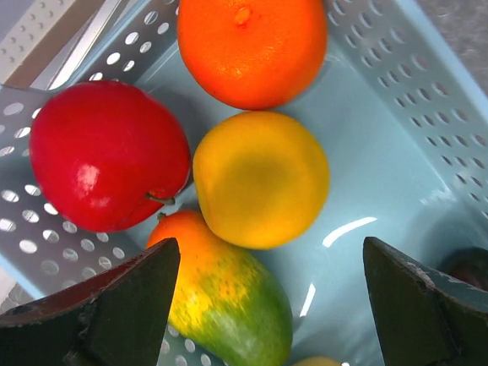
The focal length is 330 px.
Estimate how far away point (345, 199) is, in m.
0.221
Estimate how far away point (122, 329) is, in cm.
9.4
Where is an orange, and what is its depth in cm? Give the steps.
Position in the image: (255, 52)
Opposite edges: (181, 54), (324, 54)
Apparent size = 324 - 181 = 143 px
Real size ~ 7.1 cm
Distance = focal length * real size / apparent size = 330 * 7.1 / 143 = 16.4 cm
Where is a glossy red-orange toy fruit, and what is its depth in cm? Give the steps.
Position in the image: (109, 148)
Opposite edges: (55, 96), (157, 210)
Apparent size = sqrt((157 - 55)**2 + (210 - 96)**2) = 153 px
Real size ~ 7.6 cm
Distance = focal length * real size / apparent size = 330 * 7.6 / 153 = 16.4 cm
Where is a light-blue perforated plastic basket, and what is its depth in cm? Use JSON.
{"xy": [433, 177], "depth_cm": 21.6}
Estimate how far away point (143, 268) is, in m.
0.110
